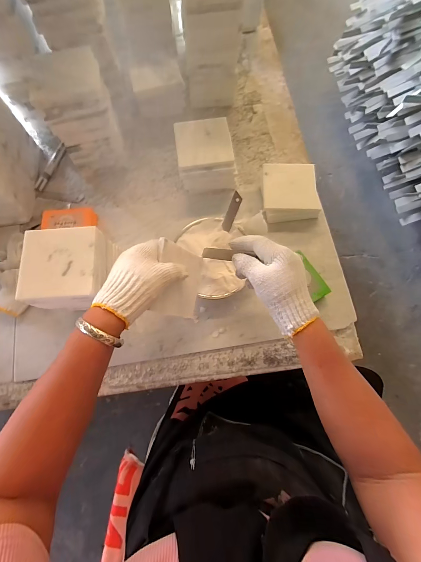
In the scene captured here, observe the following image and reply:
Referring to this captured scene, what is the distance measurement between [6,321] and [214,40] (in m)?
0.642

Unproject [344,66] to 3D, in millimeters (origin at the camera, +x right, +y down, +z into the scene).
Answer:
(765, -1223, 1494)

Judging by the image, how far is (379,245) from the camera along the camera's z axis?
1.468m

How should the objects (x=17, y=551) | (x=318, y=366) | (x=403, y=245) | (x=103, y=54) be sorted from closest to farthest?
(x=17, y=551) → (x=318, y=366) → (x=103, y=54) → (x=403, y=245)

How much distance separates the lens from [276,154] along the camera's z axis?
1.931 feet

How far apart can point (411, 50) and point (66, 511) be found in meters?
2.640

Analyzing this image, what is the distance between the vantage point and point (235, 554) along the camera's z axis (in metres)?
0.212

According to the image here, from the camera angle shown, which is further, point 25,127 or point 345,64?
point 345,64

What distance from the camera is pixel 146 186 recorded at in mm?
570

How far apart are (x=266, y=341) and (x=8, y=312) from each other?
459 mm

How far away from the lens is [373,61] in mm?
1319

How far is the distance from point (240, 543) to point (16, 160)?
695 millimetres

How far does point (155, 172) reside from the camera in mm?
579

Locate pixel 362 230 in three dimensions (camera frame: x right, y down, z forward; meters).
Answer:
(0.851, -0.280, 1.454)

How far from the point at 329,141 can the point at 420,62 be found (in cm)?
55.3

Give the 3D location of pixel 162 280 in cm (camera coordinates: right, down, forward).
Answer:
(-5.9, -0.1, 32.2)

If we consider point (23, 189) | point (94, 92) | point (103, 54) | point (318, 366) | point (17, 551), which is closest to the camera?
point (17, 551)

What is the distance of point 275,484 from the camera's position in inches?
13.49

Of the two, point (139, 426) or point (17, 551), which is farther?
point (139, 426)

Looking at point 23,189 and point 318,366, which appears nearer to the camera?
point 318,366

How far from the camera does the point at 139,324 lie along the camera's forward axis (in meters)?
0.474

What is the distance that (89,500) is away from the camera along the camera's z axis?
3.761 feet

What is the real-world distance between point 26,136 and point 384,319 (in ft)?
5.158
